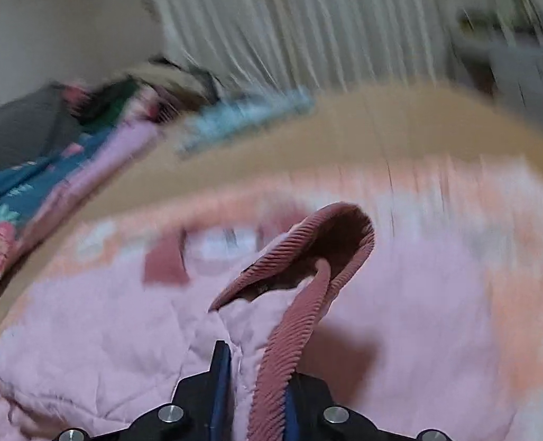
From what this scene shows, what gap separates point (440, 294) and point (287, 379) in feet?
0.607

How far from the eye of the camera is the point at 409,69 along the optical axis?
225.5cm

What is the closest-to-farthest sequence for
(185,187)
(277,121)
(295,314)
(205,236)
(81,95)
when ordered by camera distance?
(295,314) → (205,236) → (185,187) → (277,121) → (81,95)

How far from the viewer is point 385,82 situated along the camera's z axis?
143.9 cm

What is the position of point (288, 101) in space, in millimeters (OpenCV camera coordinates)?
(68, -445, 1151)

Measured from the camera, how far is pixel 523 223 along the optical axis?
33.3cm

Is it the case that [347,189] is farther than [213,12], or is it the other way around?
[213,12]

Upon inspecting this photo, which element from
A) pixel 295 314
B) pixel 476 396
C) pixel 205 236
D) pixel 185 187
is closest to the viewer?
pixel 295 314

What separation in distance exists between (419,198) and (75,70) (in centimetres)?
274.8

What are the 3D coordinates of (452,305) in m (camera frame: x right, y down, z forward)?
(0.139, 0.059, 0.212)

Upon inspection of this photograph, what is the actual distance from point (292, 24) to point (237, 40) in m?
0.446

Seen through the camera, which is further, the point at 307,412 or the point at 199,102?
the point at 199,102

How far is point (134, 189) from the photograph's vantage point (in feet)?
2.852

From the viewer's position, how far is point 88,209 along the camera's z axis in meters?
0.857

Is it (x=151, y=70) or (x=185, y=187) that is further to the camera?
(x=151, y=70)

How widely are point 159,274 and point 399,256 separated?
0.934ft

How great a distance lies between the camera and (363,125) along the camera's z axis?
83.0 centimetres

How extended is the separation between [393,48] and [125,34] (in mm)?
2266

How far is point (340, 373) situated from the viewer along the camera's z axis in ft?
0.643

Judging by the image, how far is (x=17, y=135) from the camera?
4.556 feet

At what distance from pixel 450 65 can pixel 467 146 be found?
7.303 feet

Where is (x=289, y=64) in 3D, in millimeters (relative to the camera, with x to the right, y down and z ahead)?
(155, -1250, 2380)

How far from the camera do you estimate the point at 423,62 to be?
2202 mm
